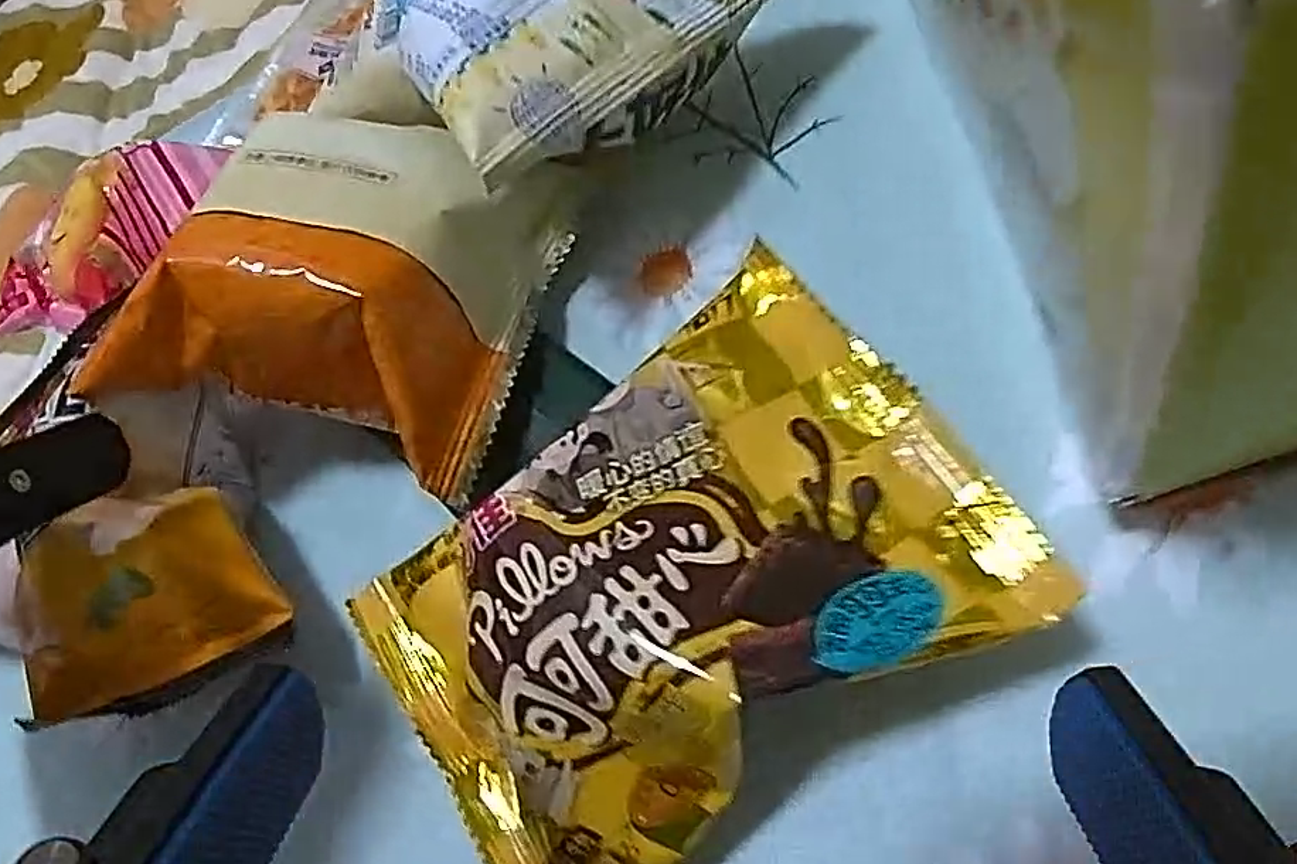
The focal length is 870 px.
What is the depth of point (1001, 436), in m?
0.171
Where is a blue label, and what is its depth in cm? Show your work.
Pixel: (887, 615)
Edge pixels: (863, 576), (888, 666)
Apparent size = sqrt((888 - 863)^2 + (666 - 576)^2) = 93 px
Physical size ≈ 1.5 cm
Distance from the camera = focal length * physical size / apparent size = 870 * 1.5 / 93 = 14.0 cm
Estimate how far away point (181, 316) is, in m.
0.172
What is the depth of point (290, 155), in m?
0.188
